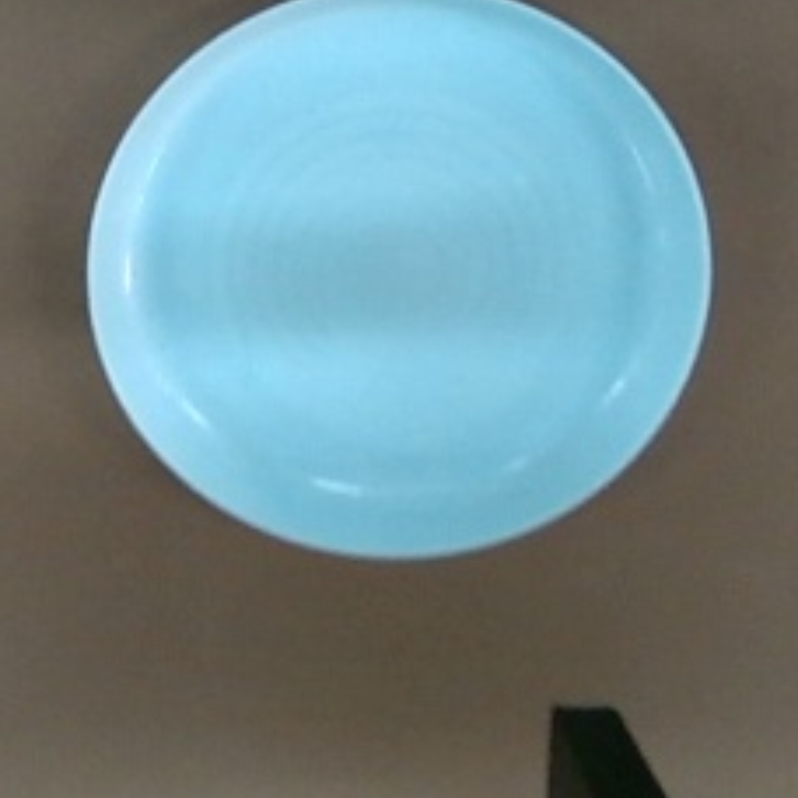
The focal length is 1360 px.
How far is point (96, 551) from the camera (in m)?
0.467
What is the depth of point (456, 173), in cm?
40.5
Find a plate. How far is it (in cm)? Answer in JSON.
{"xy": [404, 239], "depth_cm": 41.5}
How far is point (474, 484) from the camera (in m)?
0.434
